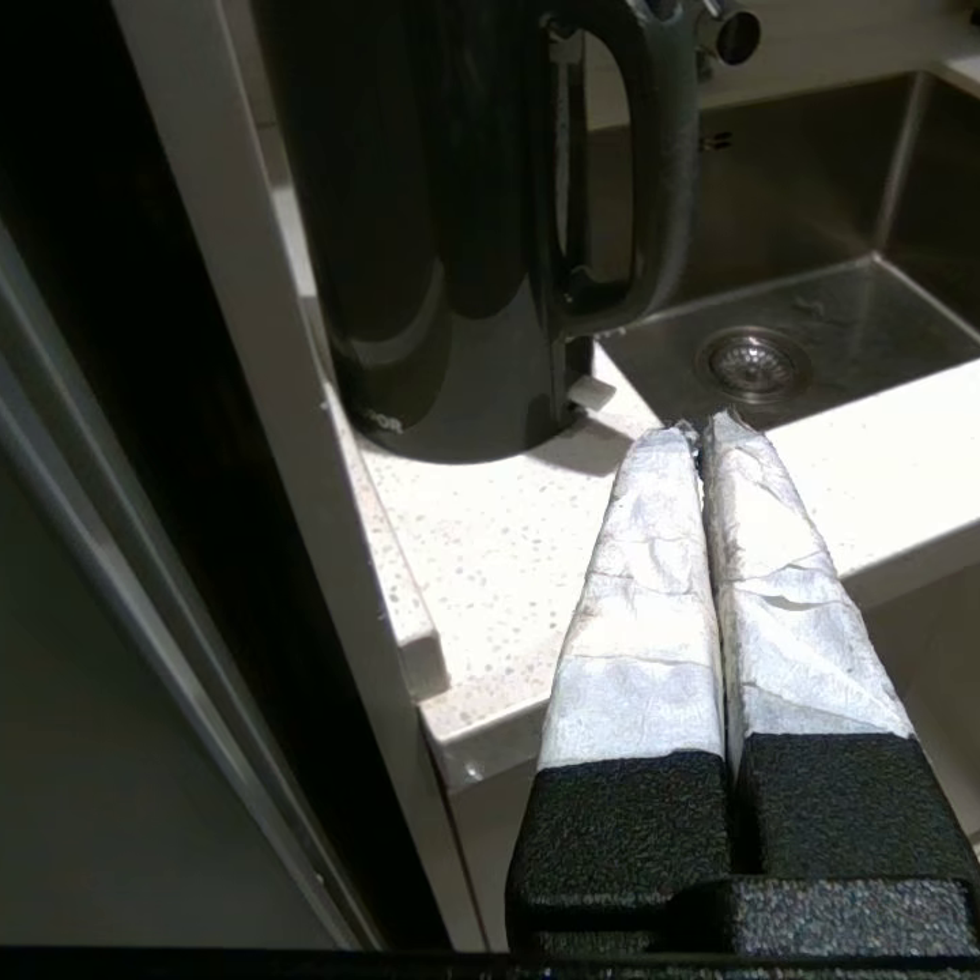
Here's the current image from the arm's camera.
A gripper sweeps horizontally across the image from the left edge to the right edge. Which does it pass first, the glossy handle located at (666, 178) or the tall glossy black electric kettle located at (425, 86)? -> the tall glossy black electric kettle
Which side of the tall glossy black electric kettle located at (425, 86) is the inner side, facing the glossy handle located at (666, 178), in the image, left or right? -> right
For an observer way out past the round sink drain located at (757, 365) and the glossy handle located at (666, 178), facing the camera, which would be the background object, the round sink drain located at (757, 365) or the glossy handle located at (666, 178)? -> the glossy handle
